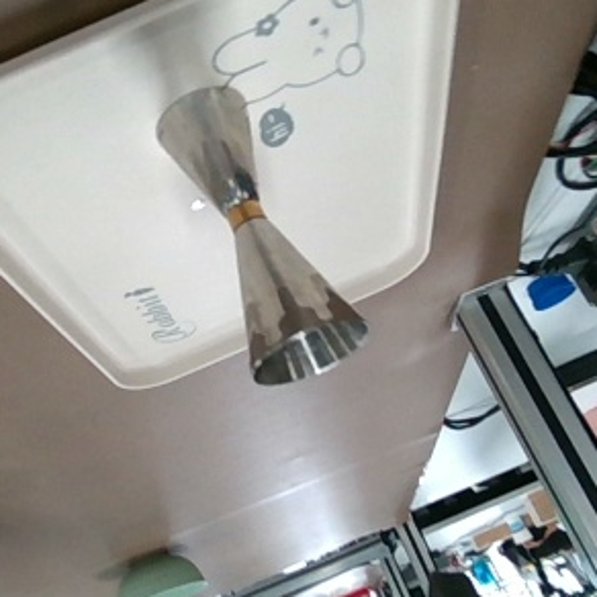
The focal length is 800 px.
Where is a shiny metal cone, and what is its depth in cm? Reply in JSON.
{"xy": [303, 330], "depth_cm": 27.5}
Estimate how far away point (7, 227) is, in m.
0.345
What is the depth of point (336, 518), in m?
1.412
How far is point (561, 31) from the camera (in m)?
0.376
